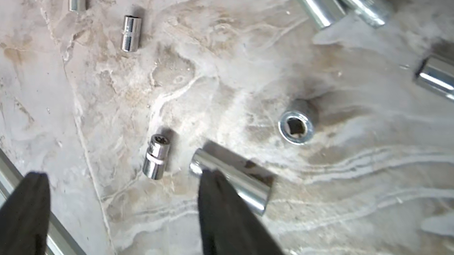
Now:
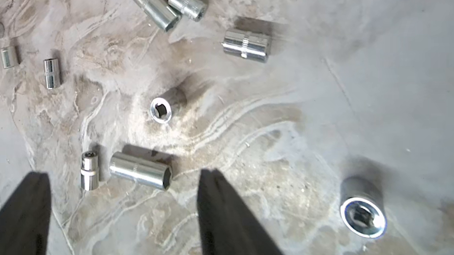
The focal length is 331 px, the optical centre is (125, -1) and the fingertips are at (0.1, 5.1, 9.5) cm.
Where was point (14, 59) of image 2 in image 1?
[82, 3]
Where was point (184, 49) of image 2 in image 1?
[335, 58]
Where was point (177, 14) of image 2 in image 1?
[346, 11]
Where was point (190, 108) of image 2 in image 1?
[321, 131]
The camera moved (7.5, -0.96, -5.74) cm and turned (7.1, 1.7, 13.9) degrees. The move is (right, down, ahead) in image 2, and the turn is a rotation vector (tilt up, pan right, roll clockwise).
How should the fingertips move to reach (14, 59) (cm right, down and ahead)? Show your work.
In image 1: (82, 3)
Lens distortion: small
Corrected for the turn = (82, 3) rotated by (-7.1, -1.7, -13.9) degrees = (79, 56)
Disparity in x = 79 - 14 = 65 px
Pixels from centre = 79 - 125 = -46 px
Depth = (focal length × move right - pixels from centre × move ahead) / disparity = (331 × 7.5 - (-46) × (-5.74)) / 65 = (2482.5 - 264.04) / 65 = 2218.46 / 65 = 34.1 cm
Right of the camera ≈ -11.5 cm
Down from the camera ≈ 5.7 cm
From the fingertips = (right, down, depth) - fingertips = (-11.5, 5.7, 34.1) - (0.1, 5.1, 9.5) = (-11.6, 0.6, 24.6) cm
Between the fingers? no
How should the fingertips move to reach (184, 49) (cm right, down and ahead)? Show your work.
In image 1: (335, 58)
Lens distortion: small
Corrected for the turn = (335, 58) rotated by (-7.1, -1.7, -13.9) degrees = (339, 48)
Disparity in x = 339 - 184 = 155 px
Pixels from centre = 339 - 125 = 214 px
Depth = (focal length × move right - pixels from centre × move ahead) / disparity = (331 × 7.5 - 214 × (-5.74)) / 155 = (2482.5 - (-1228.36)) / 155 = 3710.86 / 155 = 23.9 cm
Right of the camera ≈ 4.3 cm
Down from the camera ≈ 3.4 cm
From the fingertips = (right, down, depth) - fingertips = (4.3, 3.4, 23.9) - (0.1, 5.1, 9.5) = (4.2, -1.7, 14.4) cm
Between the fingers? no
